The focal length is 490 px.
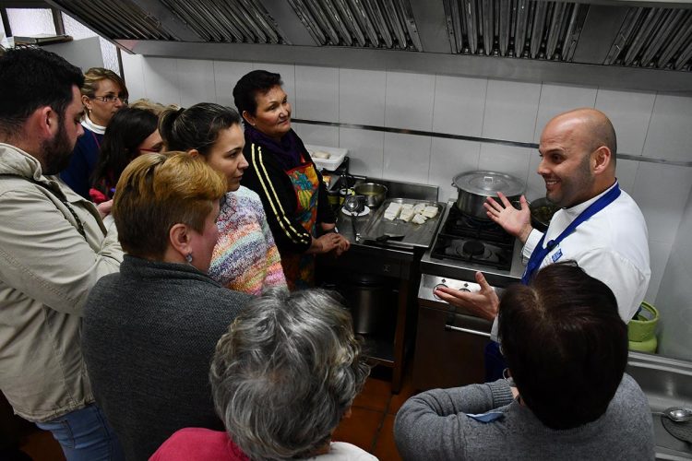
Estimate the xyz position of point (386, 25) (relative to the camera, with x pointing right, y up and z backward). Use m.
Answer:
(0.18, 0.92, -2.20)

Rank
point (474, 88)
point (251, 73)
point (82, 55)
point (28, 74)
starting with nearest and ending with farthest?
1. point (28, 74)
2. point (251, 73)
3. point (474, 88)
4. point (82, 55)

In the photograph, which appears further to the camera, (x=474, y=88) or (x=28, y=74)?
(x=474, y=88)

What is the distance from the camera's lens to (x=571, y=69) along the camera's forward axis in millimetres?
2150

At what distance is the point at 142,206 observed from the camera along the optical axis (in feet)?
3.13

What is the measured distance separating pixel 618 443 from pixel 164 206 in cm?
92

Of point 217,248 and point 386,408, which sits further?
point 386,408

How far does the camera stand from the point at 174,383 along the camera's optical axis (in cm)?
92

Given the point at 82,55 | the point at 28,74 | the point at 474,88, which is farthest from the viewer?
the point at 82,55

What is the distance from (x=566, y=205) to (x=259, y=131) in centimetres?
115

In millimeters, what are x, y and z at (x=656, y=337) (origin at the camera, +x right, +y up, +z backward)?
(1402, -485, -2213)

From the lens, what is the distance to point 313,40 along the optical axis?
242cm

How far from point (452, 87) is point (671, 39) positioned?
0.91m

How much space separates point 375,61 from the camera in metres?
2.43

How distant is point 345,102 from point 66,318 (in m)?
1.82

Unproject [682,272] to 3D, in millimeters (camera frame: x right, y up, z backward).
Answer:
(1469, -183, -2141)

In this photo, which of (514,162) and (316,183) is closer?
(316,183)

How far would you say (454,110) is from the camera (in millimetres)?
2480

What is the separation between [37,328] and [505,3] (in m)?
1.88

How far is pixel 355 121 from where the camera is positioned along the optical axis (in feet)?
8.73

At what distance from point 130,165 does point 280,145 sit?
1017 millimetres

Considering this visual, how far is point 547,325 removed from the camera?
30.3 inches

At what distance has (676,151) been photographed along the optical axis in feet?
7.24
